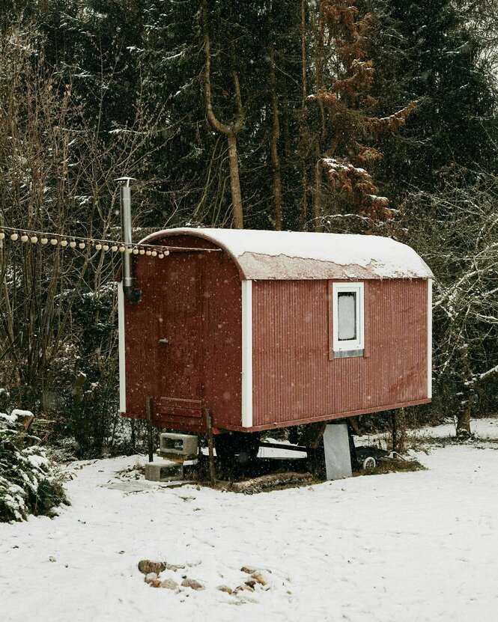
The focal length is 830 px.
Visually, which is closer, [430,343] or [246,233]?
[246,233]

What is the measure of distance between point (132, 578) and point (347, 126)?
54.2 feet

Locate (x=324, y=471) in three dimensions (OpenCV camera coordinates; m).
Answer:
(1.15, 2.43, 12.57)

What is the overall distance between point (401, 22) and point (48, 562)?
67.8 ft

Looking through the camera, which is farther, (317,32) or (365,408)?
(317,32)

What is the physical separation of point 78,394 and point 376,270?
5.52m

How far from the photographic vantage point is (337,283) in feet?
40.5

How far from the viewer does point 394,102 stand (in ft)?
77.6

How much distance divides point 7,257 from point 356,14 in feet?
45.0

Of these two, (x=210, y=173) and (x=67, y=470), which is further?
(x=210, y=173)

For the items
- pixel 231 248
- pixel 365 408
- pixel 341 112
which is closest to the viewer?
pixel 231 248

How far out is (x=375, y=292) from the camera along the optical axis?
13070 mm

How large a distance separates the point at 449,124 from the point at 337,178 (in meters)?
5.90

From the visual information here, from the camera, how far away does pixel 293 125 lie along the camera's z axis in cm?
2353

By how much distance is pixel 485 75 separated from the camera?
945 inches

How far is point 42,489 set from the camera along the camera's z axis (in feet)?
30.0

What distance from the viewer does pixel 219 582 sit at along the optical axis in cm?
708

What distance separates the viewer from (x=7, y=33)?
59.4ft

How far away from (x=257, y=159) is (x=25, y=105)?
1018 centimetres

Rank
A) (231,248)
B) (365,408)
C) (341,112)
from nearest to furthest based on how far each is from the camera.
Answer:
1. (231,248)
2. (365,408)
3. (341,112)

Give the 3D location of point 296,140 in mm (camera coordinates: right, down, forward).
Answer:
(1321, -4779, 23188)

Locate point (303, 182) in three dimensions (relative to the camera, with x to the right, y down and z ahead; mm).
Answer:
(1497, -3528, 22688)

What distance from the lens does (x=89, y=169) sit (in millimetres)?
21156
